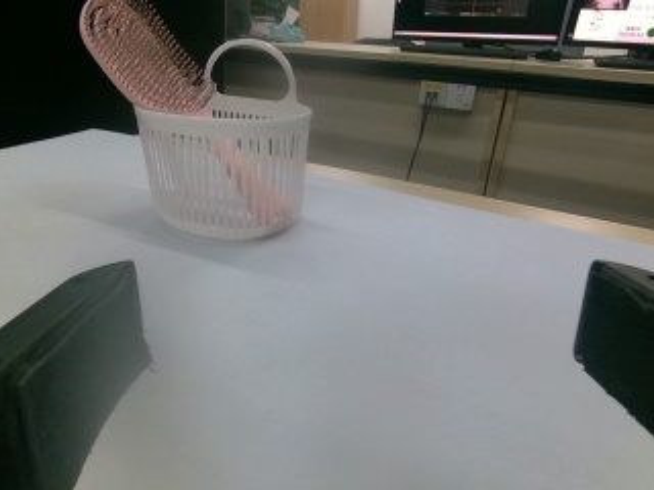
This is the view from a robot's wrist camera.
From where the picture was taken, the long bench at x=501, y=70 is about 1311 millimetres away.
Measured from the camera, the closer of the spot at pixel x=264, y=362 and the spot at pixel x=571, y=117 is the spot at pixel x=264, y=362.
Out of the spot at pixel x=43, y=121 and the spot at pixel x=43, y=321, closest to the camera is the spot at pixel x=43, y=321.
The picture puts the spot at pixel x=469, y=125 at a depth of 1441 millimetres.
